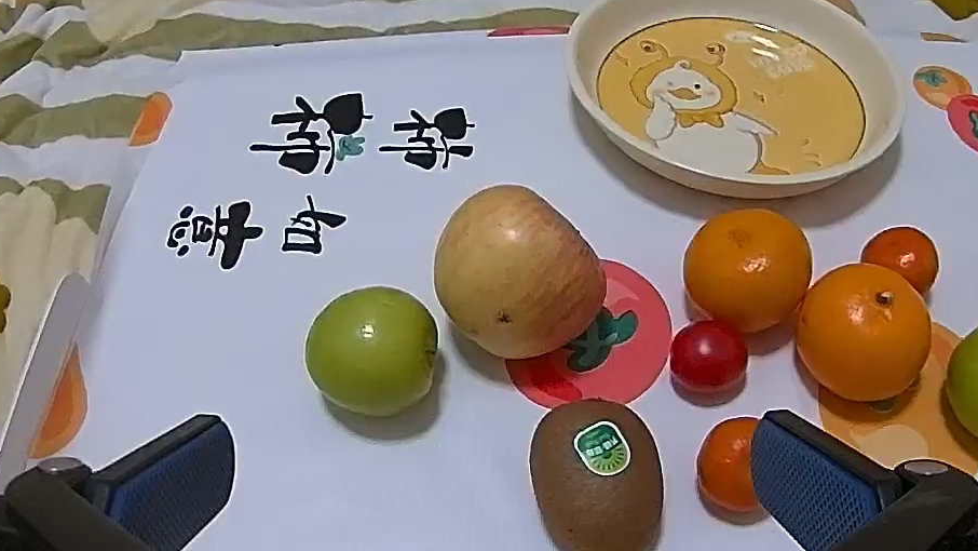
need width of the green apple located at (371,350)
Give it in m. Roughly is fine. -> Roughly 0.05 meters.
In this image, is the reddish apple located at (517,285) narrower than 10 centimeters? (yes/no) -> Yes.
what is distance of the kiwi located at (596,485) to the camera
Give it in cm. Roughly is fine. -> Roughly 27 centimeters.
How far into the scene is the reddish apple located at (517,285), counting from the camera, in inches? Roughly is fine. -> Roughly 12 inches.
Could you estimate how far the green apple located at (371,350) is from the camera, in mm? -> Roughly 311 millimeters.
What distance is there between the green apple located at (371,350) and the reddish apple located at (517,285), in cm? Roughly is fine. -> Roughly 6 centimeters.
